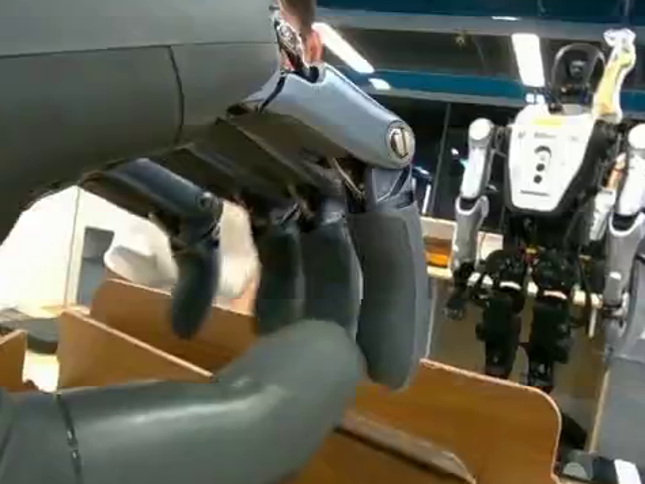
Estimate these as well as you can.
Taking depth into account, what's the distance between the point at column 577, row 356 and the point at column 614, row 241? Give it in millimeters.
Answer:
Approximately 627 mm.
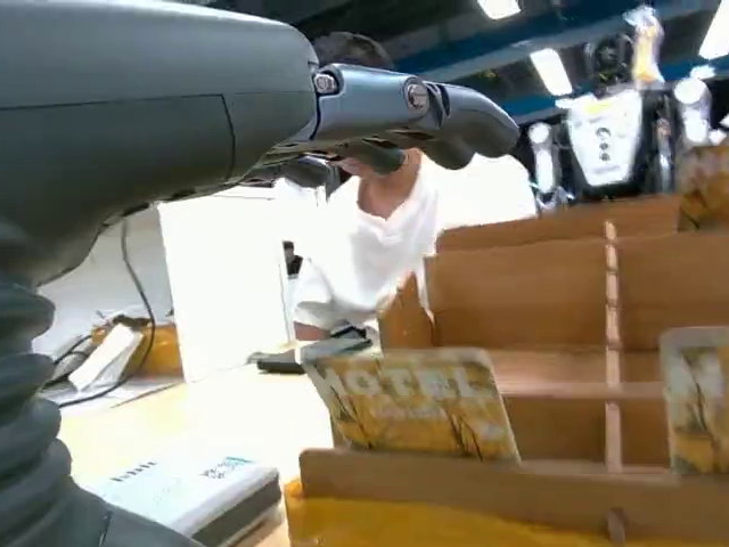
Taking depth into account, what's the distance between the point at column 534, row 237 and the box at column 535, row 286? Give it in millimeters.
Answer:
Approximately 32 mm.
